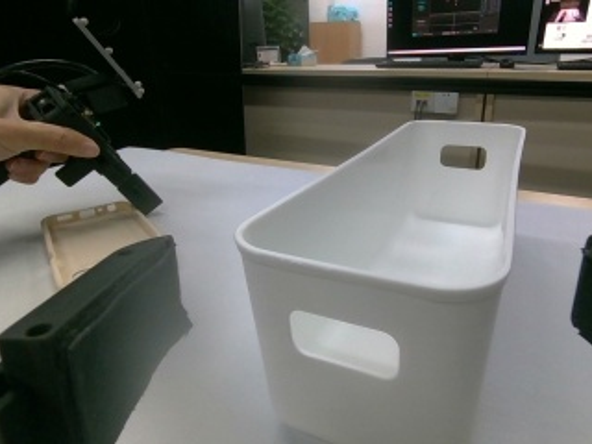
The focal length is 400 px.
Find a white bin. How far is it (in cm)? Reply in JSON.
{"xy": [376, 254], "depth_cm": 31.8}
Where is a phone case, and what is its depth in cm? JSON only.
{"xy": [86, 234], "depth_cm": 38.5}
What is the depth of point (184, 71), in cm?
151.4
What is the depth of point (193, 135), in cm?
161.0
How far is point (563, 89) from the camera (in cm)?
101.8
